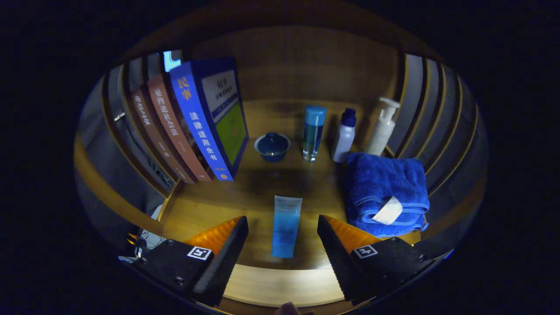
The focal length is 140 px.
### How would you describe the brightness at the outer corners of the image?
The outer corners of the image are almost completely black.

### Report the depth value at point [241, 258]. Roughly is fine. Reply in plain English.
In camera coordinates, point [241, 258] has a depth of 166 millimeters.

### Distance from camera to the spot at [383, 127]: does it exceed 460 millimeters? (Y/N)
N

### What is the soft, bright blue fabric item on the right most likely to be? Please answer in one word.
Towel

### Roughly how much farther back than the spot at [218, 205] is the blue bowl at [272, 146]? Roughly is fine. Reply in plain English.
The additional distance from the camera to the blue bowl at [272, 146], beyond the spot at [218, 205], is 48 millimeters.

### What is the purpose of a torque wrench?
Tightening fasteners to a specified torque

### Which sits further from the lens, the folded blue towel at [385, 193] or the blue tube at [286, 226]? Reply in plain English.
Between the blue tube at [286, 226] and the folded blue towel at [385, 193], the object deeper in the scene is the blue tube.

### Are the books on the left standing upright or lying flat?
Standing upright

